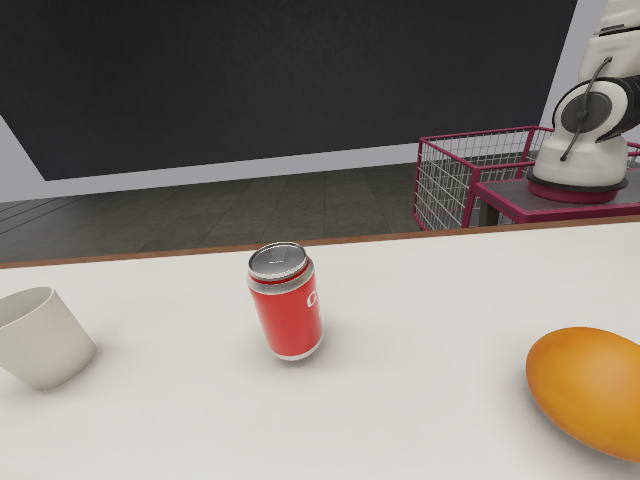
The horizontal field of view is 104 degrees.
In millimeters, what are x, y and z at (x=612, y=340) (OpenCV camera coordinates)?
(208, 71, 178)

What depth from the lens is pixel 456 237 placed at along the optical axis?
0.452m

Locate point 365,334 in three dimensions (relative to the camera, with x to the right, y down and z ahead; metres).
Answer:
(0.054, 0.111, 0.296)

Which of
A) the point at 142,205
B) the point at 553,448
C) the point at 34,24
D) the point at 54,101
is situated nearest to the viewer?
the point at 553,448

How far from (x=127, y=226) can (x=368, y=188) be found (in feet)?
9.754

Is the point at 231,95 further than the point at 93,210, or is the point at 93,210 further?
the point at 231,95

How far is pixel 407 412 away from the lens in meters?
0.221

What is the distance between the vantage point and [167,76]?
4789 mm

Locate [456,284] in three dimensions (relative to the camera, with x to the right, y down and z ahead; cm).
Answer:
(19.1, 6.2, 35.1)

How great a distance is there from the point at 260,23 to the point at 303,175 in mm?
2828

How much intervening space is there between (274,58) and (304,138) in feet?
4.802

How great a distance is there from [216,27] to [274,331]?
5.907 meters

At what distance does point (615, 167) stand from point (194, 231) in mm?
2902

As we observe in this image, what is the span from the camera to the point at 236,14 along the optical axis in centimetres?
429.8

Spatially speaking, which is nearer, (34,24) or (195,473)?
(195,473)

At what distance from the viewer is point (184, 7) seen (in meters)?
4.271

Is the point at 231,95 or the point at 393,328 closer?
the point at 393,328

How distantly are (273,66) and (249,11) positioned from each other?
2.768ft

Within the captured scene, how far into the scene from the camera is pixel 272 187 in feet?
12.129

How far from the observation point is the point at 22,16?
4.395m

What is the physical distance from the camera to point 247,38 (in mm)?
4460

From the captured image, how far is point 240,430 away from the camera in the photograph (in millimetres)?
223

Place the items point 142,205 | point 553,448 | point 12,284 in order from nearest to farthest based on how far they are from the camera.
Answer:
point 553,448 < point 12,284 < point 142,205
